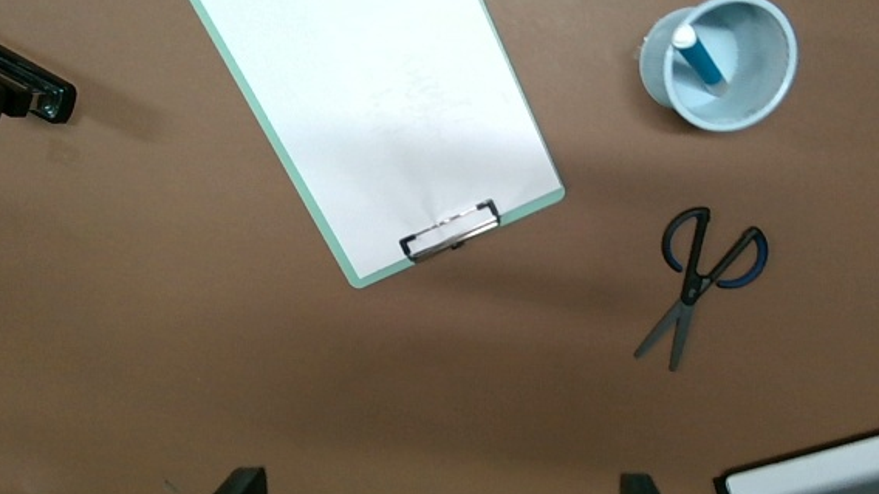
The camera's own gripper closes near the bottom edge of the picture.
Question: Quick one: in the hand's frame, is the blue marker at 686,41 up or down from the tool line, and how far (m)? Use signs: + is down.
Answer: -0.181

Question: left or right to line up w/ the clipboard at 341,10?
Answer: left

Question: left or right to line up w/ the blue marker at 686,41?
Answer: right

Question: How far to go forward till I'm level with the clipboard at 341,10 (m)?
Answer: 0.363

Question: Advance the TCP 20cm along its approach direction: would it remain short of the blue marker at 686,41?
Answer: Yes

